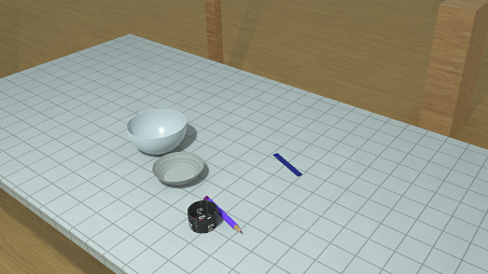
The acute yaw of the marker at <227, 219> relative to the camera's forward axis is 35 deg.
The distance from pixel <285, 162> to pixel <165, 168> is 27.5 cm.
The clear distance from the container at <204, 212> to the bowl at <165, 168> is 8.1 cm.
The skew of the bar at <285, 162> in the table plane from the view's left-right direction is 60 deg.
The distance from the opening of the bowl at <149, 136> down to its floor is 6.5 cm.
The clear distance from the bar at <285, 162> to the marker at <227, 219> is 19.8 cm.
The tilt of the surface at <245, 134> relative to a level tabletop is 0 deg.
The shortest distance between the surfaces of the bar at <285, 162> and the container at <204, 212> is 21.6 cm.
